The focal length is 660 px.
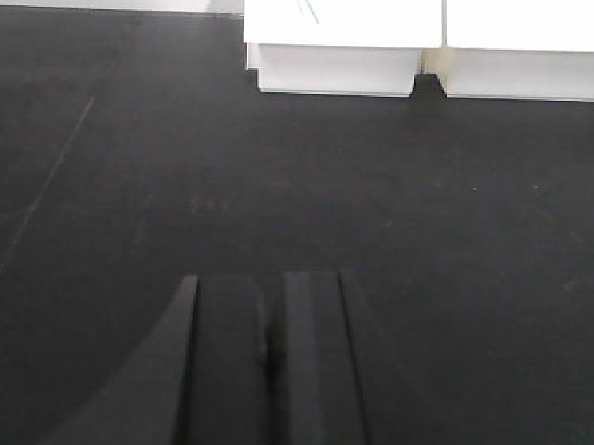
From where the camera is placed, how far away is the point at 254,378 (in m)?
0.090

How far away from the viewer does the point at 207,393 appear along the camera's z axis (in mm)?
87

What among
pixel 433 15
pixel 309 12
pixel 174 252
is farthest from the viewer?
pixel 309 12

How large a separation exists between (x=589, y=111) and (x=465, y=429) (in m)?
0.352

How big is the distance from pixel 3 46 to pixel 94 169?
10.12 inches

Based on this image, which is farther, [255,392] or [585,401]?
[585,401]

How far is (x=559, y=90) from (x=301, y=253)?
30.5cm

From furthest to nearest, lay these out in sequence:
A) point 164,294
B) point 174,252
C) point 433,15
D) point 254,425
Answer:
point 433,15
point 174,252
point 164,294
point 254,425

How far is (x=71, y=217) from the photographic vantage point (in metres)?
0.397

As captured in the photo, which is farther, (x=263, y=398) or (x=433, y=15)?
(x=433, y=15)

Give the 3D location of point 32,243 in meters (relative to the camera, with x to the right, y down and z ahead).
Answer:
(-0.150, 0.012, 0.376)

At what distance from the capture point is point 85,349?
0.317 meters

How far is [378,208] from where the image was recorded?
1.385 feet

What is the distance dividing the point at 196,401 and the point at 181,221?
0.320 m

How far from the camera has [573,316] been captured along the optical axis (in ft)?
1.170

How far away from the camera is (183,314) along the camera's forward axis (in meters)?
0.103

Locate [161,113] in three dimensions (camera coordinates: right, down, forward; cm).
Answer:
(-10.6, -8.6, 51.3)

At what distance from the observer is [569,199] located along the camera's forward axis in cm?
44.7

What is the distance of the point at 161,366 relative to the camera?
0.291ft

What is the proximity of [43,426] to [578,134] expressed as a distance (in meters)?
0.428

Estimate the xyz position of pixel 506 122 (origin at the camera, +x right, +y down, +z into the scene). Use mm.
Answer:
(165, -79, 529)

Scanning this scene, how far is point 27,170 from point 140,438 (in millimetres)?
402

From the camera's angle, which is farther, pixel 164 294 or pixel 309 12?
pixel 309 12
